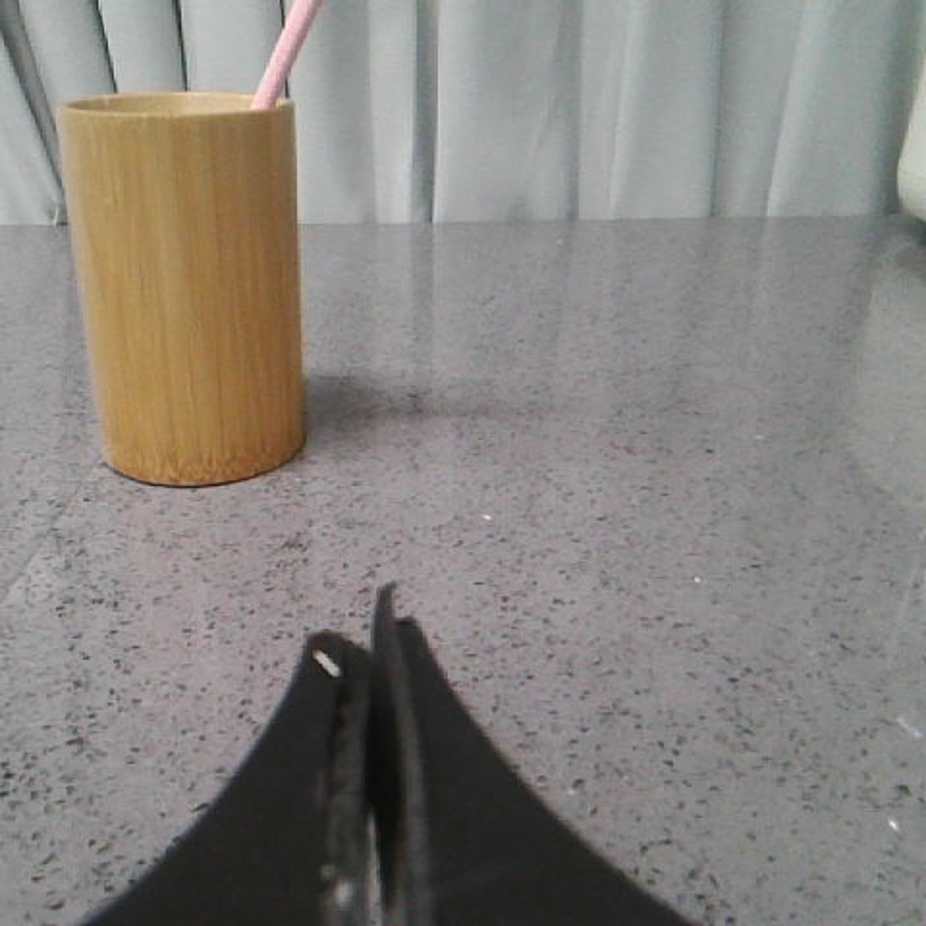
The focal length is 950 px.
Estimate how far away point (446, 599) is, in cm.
28.0
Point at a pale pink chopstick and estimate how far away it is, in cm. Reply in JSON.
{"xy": [274, 72], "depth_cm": 30.8}
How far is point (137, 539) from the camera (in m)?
0.315
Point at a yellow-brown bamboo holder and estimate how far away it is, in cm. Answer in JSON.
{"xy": [176, 178], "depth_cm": 30.0}
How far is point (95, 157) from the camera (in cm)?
30.3
